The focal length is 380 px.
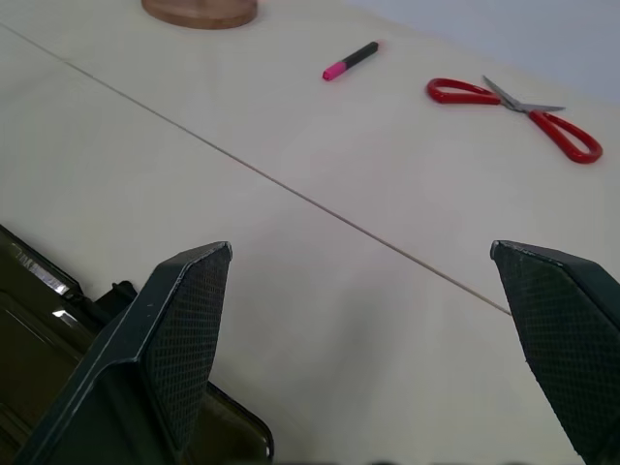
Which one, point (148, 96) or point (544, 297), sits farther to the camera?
point (148, 96)

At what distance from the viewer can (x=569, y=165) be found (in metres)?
0.353

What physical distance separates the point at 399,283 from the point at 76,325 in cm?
17.4

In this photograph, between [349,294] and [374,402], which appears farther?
[349,294]

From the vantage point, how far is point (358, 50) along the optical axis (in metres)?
0.447

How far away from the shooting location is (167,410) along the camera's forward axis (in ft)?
0.205

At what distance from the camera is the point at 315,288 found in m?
0.216

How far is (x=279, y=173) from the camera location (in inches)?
11.22

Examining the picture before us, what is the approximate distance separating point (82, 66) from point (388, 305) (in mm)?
357

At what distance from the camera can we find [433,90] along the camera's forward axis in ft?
1.320

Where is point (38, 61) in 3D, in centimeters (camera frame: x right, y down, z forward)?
(-25.3, -16.1, 35.3)

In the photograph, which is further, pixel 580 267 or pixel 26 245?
pixel 26 245

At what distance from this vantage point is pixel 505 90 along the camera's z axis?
44.5cm

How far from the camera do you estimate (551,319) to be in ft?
0.249

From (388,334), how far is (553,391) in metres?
0.127

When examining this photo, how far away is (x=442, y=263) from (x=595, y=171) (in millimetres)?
224

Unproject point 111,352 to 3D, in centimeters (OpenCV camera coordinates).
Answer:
(-2.9, 1.8, 5.7)

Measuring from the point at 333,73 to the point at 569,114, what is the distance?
27.0 centimetres

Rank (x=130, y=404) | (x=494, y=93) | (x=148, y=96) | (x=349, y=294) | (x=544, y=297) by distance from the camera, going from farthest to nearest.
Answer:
(x=494, y=93) → (x=148, y=96) → (x=349, y=294) → (x=544, y=297) → (x=130, y=404)

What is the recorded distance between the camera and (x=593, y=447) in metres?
0.065

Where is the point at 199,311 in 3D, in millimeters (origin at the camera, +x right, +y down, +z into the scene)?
(-22, 16, 78)

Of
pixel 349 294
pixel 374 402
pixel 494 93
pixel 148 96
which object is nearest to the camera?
pixel 374 402

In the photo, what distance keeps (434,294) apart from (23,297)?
0.729 ft
